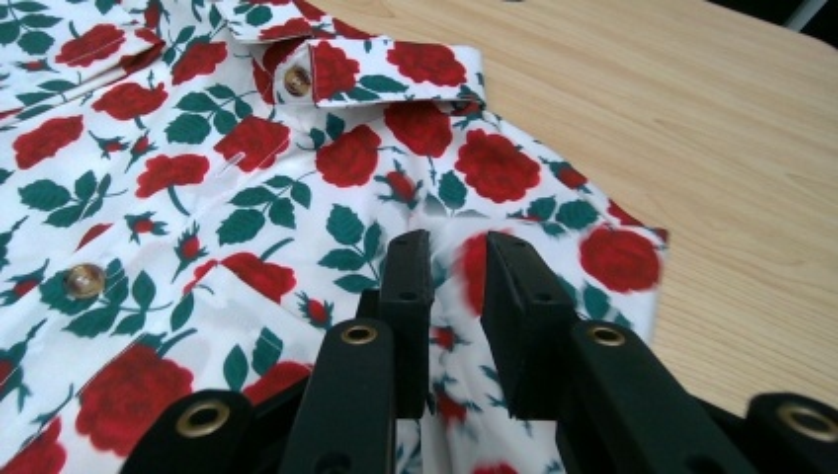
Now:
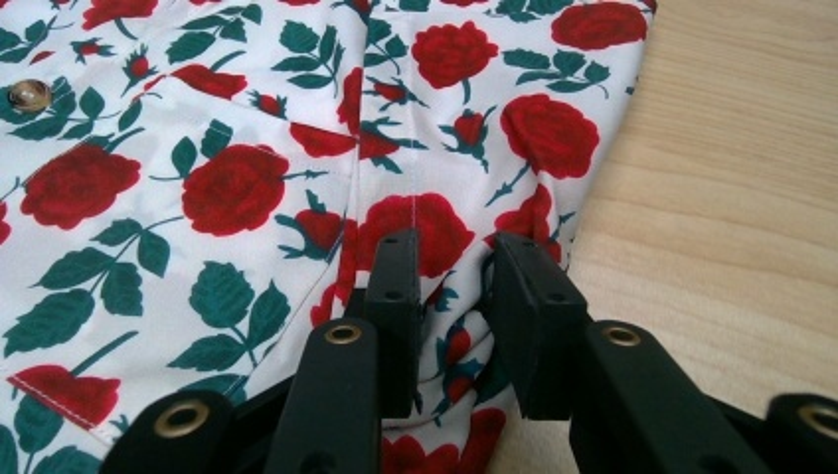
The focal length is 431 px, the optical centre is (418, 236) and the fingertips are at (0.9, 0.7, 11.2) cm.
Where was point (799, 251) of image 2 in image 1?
out of view
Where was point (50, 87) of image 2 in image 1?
[104, 272]
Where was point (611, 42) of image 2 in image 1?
[632, 285]
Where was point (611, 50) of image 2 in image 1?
[633, 297]
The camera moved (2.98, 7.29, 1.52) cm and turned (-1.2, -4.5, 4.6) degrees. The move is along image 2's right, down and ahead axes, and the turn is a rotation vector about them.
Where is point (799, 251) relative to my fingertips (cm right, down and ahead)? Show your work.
Same point in image 1: out of view, so can't triangulate
Depth by eye ≈ 12.1 cm
Right of the camera = (x - centre x) * depth / focal length = (799 - 418) * 12.1 / 431 = 10.7 cm
Down from the camera = (y - centre y) * depth / focal length = (251 - 236) * 12.1 / 431 = 0.4 cm
From the fingertips = (right, down, depth) - fingertips = (10.7, 0.4, 12.1) - (0.9, 0.7, 11.2) = (9.8, -0.3, 0.9) cm
Would the fingertips close on that exact spot? no
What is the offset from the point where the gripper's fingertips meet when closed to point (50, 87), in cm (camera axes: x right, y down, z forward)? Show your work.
Same point in image 1: (104, 272)
Lens distortion: small
With the camera's turn undone = (104, 272) rotated by (1.2, 4.5, -4.6) degrees = (157, 284)
Parallax in y = 284 - 87 = 197 px
Pixels from centre = 284 - 236 = 48 px
Depth = (focal length * move down - pixels from centre * move ahead) / parallax = (431 * 7.29 - 48 * 1.52) / 197 = (3141.99 - 72.96) / 197 = 3069.03 / 197 = 15.6 cm
Right of the camera ≈ -13.5 cm
Down from the camera ≈ -5.4 cm
From the fingertips = (right, down, depth) - fingertips = (-13.5, -5.4, 15.6) - (0.9, 0.7, 11.2) = (-14.4, -6.1, 4.4) cm
Would the fingertips close on that exact spot? no
